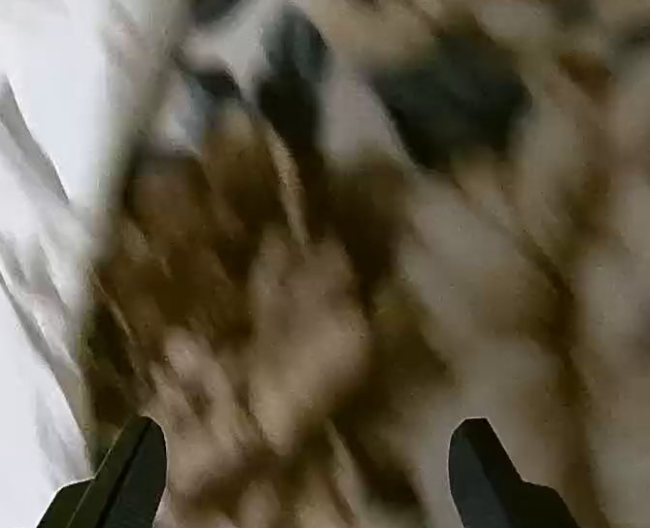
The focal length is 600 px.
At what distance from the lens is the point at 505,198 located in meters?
0.155

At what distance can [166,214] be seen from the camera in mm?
195

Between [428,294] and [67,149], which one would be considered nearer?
[428,294]

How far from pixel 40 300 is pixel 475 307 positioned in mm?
165

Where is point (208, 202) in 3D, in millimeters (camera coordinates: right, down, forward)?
(-37, -20, 189)

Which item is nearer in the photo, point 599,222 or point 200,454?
point 599,222

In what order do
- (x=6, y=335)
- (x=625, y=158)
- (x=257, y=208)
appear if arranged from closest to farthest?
(x=625, y=158) < (x=257, y=208) < (x=6, y=335)

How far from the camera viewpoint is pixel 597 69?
0.145 metres

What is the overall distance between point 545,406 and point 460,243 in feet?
0.167

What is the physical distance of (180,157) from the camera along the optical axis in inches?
7.54

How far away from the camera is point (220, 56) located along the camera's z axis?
18.3 centimetres

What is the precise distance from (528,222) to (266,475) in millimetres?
113

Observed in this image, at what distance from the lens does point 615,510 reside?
0.145 metres

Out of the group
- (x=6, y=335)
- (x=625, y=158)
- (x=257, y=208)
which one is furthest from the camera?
(x=6, y=335)

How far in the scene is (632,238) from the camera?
0.142 metres

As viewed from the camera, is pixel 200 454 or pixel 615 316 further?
pixel 200 454

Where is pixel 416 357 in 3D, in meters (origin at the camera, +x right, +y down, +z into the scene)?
(0.026, 0.026, 0.166)

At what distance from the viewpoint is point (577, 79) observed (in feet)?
0.482

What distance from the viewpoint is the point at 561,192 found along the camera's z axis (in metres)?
0.149

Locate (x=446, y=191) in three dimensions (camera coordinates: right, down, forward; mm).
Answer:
(33, -20, 160)

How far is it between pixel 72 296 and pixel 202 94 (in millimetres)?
91

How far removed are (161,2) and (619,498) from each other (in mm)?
216

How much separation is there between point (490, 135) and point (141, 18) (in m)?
0.127
